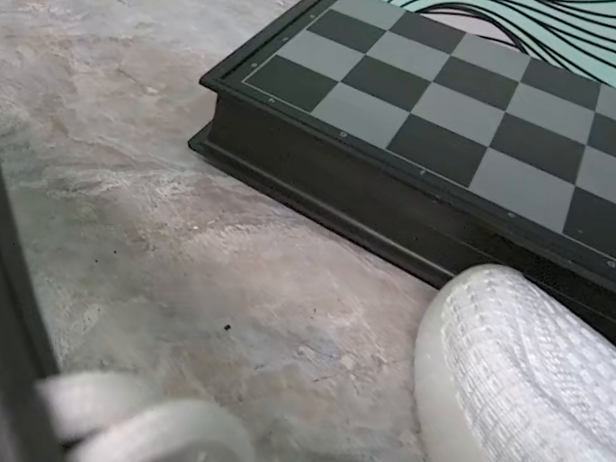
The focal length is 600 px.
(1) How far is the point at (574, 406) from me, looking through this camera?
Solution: 8.4 in.
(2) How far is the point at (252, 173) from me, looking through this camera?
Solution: 12.0 in.
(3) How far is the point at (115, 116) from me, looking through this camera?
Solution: 13.0 in.
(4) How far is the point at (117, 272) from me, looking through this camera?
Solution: 10.0 in.
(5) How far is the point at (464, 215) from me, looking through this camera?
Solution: 10.6 in.
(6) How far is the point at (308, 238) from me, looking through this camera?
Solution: 11.8 in.
